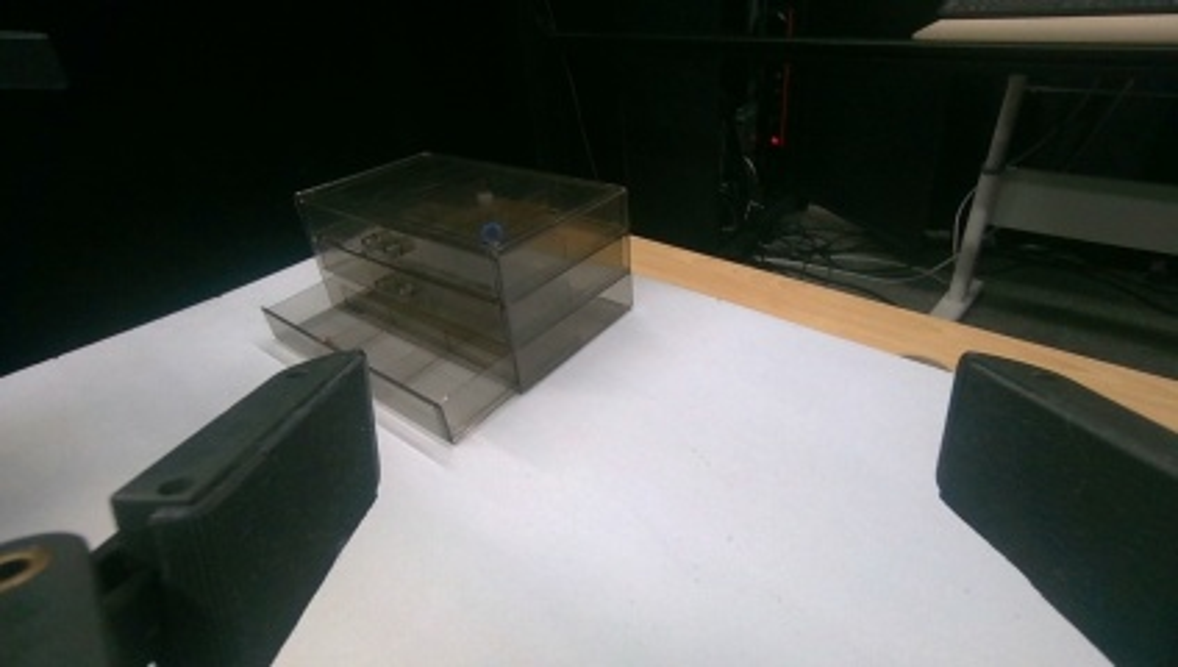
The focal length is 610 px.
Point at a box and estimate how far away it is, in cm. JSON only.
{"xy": [468, 257], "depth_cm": 37.4}
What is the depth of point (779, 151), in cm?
219.7
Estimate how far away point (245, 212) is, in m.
0.932
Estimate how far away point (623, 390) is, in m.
0.407
